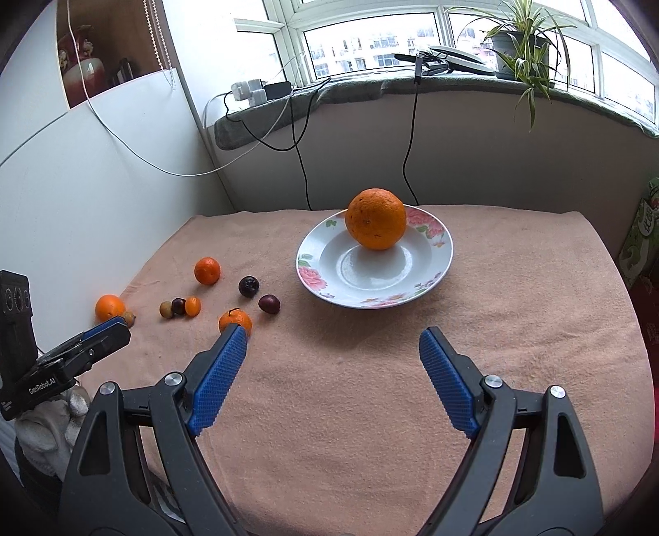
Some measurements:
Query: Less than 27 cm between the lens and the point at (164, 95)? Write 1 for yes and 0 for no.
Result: 0
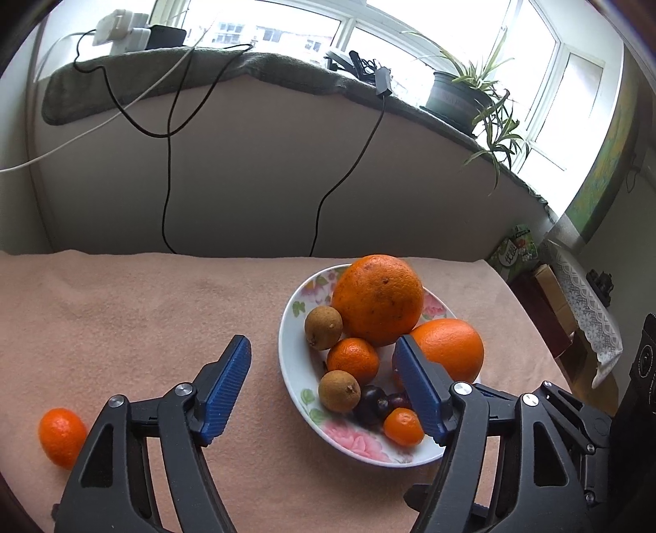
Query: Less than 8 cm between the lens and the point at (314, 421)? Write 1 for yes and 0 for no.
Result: 0
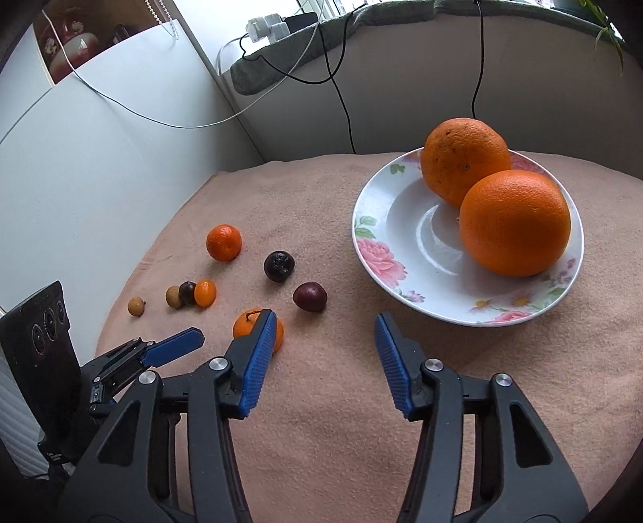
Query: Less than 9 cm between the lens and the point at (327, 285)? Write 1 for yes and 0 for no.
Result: 0
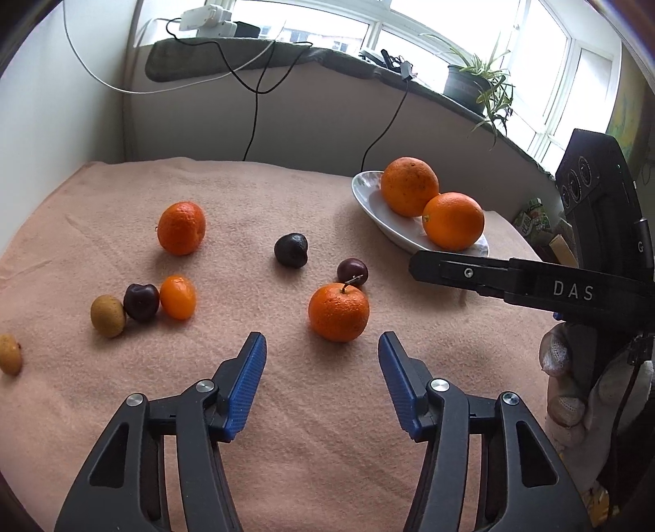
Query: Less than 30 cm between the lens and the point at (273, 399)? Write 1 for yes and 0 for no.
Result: 1
